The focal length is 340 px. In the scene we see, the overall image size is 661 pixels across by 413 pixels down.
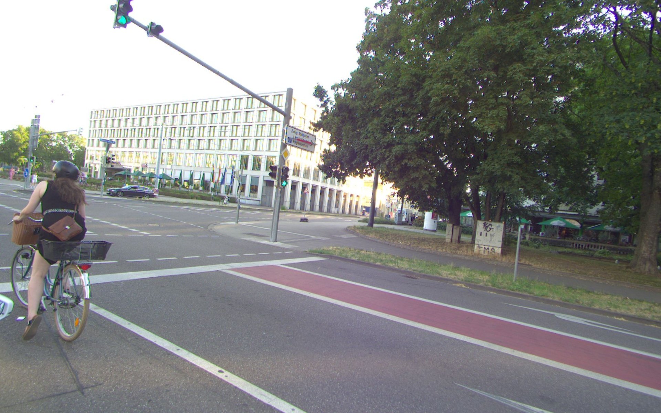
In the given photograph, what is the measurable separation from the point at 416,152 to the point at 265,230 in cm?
927

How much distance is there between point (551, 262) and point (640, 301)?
203 inches

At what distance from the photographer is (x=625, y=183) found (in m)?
15.4

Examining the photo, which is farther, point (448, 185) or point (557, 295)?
point (448, 185)

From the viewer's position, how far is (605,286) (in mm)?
11775

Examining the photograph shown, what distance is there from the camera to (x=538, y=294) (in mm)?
8911

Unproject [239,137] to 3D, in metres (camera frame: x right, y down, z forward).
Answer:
(-20.24, -16.55, 74.37)

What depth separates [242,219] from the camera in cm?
2483

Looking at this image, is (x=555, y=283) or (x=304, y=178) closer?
(x=555, y=283)

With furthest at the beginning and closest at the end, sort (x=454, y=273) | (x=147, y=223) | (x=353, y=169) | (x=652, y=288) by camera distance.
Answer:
1. (x=353, y=169)
2. (x=147, y=223)
3. (x=652, y=288)
4. (x=454, y=273)

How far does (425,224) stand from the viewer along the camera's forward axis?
3695 cm

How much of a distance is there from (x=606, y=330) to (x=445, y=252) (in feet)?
30.3

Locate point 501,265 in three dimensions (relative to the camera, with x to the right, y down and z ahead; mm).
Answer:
(7172, 2029, 14353)

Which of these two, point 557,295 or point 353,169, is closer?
point 557,295

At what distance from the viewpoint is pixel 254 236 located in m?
15.9

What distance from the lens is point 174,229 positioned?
48.9ft

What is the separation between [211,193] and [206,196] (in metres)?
10.8

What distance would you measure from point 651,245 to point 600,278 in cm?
378

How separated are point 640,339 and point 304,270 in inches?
272

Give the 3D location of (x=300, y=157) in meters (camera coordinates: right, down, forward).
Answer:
(-6.86, -12.31, 74.58)

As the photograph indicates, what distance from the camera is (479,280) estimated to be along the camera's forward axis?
32.7 ft

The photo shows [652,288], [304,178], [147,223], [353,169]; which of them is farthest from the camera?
[304,178]

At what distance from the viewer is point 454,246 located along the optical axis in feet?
57.8
